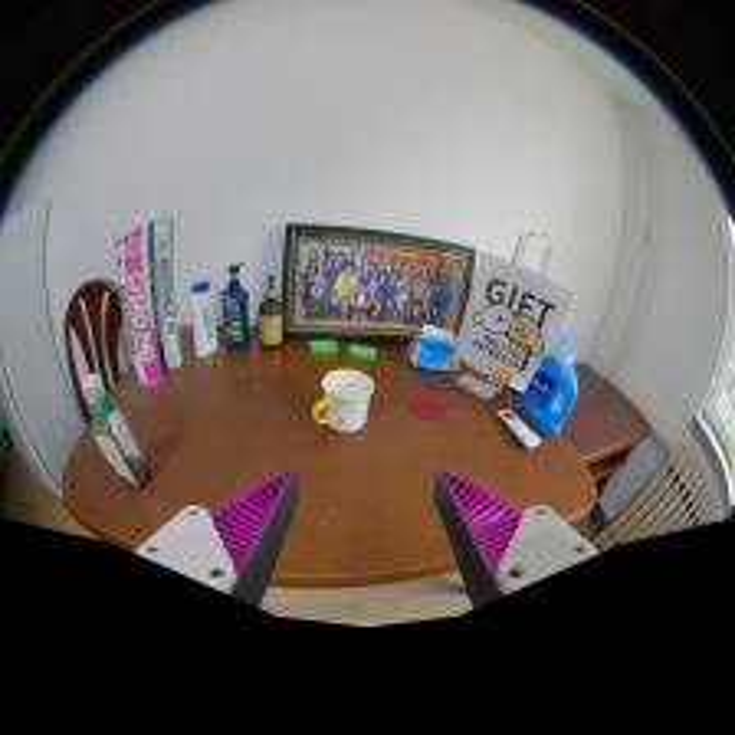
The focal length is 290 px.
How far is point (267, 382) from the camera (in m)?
0.648
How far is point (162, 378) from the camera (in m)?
0.578
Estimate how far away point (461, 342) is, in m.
0.861
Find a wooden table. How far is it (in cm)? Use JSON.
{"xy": [329, 477], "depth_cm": 44.8}
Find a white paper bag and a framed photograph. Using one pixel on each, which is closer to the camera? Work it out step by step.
White paper bag: at (516, 310), depth ≈ 70.0 cm
Framed photograph: at (375, 280), depth ≈ 83.8 cm
Comparison: 70.0 < 83.8
Closer: white paper bag
